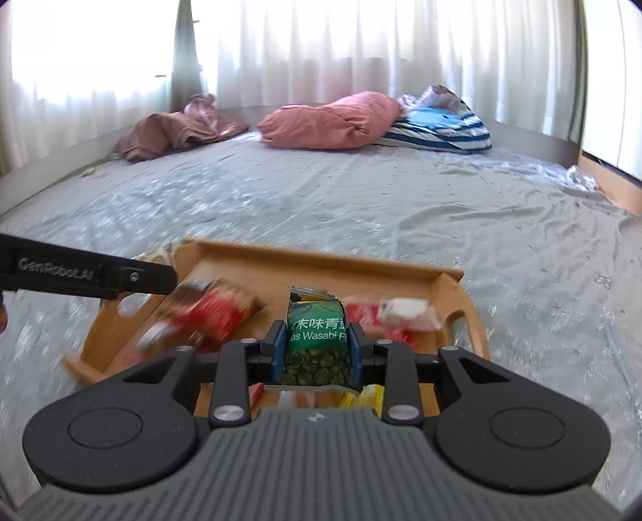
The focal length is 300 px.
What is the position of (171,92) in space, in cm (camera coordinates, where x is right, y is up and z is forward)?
(-84.1, 93.5, 139.4)

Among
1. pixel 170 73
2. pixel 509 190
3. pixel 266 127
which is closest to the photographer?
pixel 509 190

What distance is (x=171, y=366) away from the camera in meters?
0.076

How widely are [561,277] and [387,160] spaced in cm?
66.9

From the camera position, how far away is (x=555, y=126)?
1.113 m

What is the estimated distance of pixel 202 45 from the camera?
4.572 ft

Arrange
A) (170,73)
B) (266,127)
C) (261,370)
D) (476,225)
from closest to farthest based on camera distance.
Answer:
(261,370) → (476,225) → (266,127) → (170,73)

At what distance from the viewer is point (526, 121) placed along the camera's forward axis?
1180 mm

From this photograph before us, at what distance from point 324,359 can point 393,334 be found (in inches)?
5.61

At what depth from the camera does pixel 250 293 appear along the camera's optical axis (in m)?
0.282

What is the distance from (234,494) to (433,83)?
1.665 m

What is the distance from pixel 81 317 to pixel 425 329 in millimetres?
385

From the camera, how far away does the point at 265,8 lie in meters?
1.230

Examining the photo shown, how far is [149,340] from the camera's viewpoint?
0.733 feet

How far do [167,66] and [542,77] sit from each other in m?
2.110

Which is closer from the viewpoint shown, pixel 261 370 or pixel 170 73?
pixel 261 370

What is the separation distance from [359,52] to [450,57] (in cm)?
47.2

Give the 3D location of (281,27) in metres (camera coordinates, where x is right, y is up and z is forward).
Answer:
(-0.198, 1.247, 1.288)

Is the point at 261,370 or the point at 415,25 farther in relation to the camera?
the point at 415,25

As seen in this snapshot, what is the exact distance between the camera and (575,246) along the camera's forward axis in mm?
426

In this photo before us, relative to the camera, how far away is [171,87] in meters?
1.380

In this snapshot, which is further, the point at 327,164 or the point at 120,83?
the point at 120,83

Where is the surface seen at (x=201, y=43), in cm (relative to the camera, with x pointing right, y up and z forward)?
(-70.4, 128.6, 138.4)
